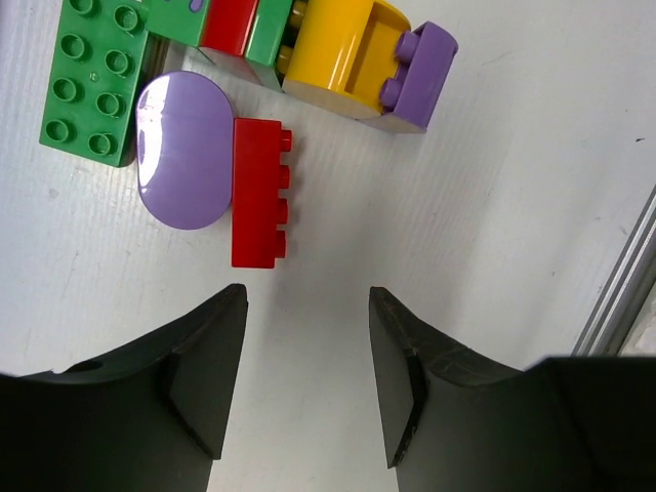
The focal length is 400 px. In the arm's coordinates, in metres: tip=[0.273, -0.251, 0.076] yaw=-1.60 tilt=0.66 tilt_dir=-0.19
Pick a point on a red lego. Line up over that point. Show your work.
Red lego: at (260, 138)
Where the gripper would land: (296, 252)
Error right in the picture ~ -0.016 m
Error up in the picture ~ 0.057 m
Picture right, in the arm's axes = (cos(yaw), sin(yaw)) = (cos(-1.60), sin(-1.60)) = (-0.029, -1.000)
Picture up, in the arm's axes = (-sin(yaw), cos(yaw)) = (1.000, -0.029)
Move = error right * picture right + error up * picture up = -0.016 * (-0.029, -1.000) + 0.057 * (1.000, -0.029) = (0.057, 0.014) m
Goal = tip + move = (0.273, -0.251) + (0.057, 0.014) = (0.330, -0.237) m
Length of the move = sqrt(0.057**2 + 0.014**2) = 0.059 m
Already lined up (within 0.02 m)? 0.059 >= 0.02, so no
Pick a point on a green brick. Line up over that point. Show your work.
Green brick: at (104, 43)
Where the gripper would land: (296, 252)
Error right in the picture ~ -0.074 m
Error up in the picture ~ 0.092 m
Picture right, in the arm's axes = (cos(yaw), sin(yaw)) = (cos(-1.60), sin(-1.60)) = (-0.029, -1.000)
Picture up, in the arm's axes = (-sin(yaw), cos(yaw)) = (1.000, -0.029)
Move = error right * picture right + error up * picture up = -0.074 * (-0.029, -1.000) + 0.092 * (1.000, -0.029) = (0.094, 0.071) m
Goal = tip + move = (0.273, -0.251) + (0.094, 0.071) = (0.367, -0.180) m
Length of the move = sqrt(0.094**2 + 0.071**2) = 0.118 m
Already lined up (within 0.02 m)? 0.118 >= 0.02, so no
